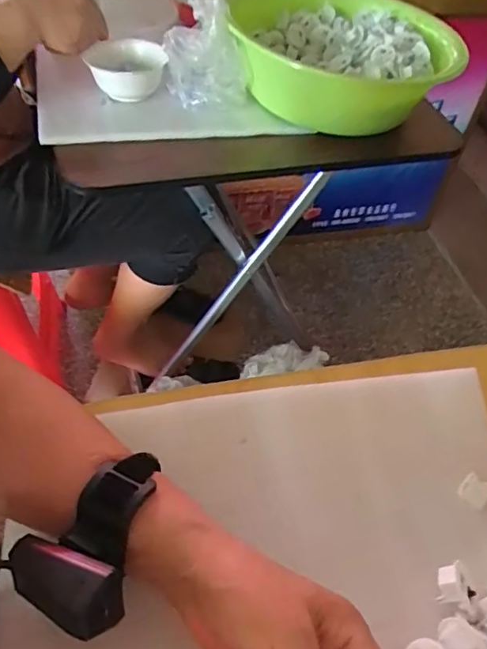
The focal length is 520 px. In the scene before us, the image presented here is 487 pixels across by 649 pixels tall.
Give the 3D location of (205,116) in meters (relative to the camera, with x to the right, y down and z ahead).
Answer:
(-0.053, -0.286, 0.731)

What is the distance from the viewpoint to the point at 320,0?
92.8 cm

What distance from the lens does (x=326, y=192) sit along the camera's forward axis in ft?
4.841

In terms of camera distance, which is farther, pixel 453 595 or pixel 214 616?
pixel 453 595

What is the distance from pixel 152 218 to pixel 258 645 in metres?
0.683

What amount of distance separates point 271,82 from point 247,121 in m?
0.059

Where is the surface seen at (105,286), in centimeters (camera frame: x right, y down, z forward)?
(-34.4, -9.3, 129.5)

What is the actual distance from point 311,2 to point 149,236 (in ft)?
1.637

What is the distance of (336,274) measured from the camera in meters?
1.525

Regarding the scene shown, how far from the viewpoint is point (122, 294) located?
3.306 feet

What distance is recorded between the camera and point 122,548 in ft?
0.952

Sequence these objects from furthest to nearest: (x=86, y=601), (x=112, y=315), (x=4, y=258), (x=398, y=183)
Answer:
(x=398, y=183)
(x=112, y=315)
(x=4, y=258)
(x=86, y=601)

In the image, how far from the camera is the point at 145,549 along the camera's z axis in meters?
0.283

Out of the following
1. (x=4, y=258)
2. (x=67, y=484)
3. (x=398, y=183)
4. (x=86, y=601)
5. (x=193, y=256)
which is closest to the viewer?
(x=86, y=601)

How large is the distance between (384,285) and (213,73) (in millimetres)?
965

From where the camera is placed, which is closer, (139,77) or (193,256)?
(139,77)

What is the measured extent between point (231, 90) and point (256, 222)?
0.831m

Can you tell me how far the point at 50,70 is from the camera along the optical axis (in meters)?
0.752

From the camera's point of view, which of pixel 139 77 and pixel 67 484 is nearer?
pixel 67 484

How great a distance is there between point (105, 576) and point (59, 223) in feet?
2.150

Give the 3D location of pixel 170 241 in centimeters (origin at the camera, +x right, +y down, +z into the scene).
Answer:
(-12.5, -14.0, 88.9)

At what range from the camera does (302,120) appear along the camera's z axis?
2.464 feet

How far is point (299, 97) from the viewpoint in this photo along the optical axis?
28.02 inches
